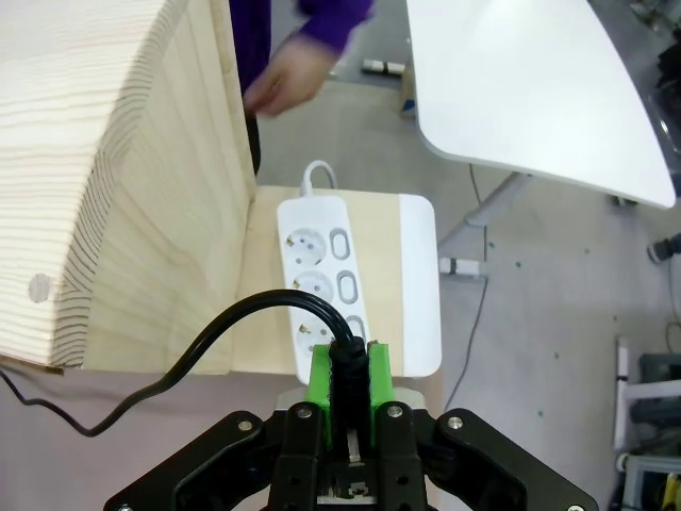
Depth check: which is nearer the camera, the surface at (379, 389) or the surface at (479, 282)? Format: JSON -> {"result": "surface at (379, 389)"}
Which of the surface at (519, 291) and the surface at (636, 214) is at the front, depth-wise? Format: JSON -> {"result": "surface at (519, 291)"}
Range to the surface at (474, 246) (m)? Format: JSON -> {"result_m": 1.48}
